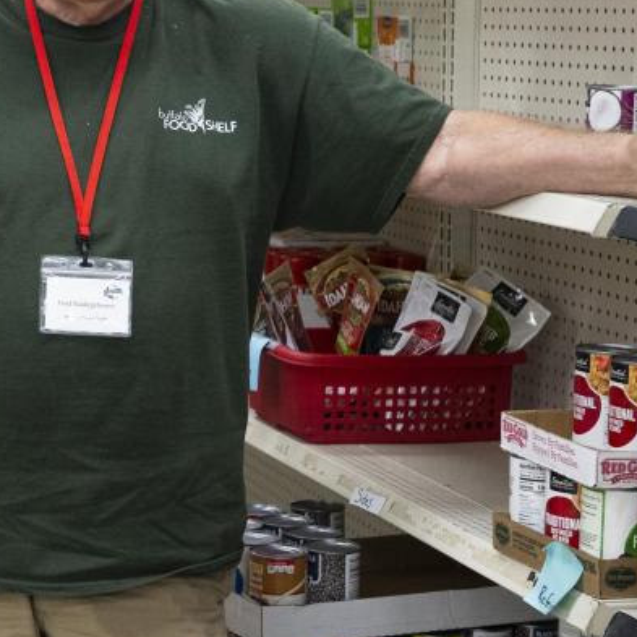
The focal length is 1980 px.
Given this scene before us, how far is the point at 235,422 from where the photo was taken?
2779 mm

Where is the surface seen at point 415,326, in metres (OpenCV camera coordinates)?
(0.17, 0.01, 3.47)

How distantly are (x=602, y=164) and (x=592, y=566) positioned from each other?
535mm

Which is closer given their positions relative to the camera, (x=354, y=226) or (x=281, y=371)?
(x=354, y=226)

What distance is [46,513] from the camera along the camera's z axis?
2.64 meters

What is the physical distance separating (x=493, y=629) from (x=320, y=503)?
465 mm

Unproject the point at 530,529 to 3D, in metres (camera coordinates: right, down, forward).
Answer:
(0.29, 0.29, 2.74)

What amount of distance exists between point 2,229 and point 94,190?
13 cm

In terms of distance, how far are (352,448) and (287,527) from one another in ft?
0.61

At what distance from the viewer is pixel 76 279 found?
102 inches

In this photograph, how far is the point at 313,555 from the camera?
3305 mm

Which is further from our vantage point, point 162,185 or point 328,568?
point 328,568

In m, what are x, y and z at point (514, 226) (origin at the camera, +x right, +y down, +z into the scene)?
(0.37, -0.18, 3.77)

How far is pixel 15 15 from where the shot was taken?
2702 millimetres

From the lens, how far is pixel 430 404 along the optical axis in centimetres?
354

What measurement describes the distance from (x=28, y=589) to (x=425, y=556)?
115cm

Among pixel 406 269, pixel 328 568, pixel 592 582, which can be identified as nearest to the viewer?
pixel 592 582

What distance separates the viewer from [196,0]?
278 centimetres

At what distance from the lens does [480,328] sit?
3503 millimetres

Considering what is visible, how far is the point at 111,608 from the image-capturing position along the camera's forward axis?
2.69 meters

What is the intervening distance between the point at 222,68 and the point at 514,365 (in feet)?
3.64

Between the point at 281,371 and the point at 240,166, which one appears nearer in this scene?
the point at 240,166

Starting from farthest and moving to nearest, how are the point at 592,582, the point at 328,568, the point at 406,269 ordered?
the point at 406,269, the point at 328,568, the point at 592,582
